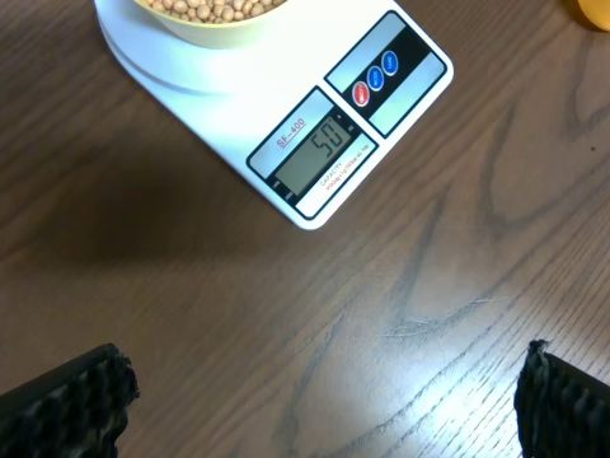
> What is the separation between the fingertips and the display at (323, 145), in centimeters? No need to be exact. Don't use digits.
nineteen centimetres
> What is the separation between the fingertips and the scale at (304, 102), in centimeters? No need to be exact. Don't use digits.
twenty centimetres
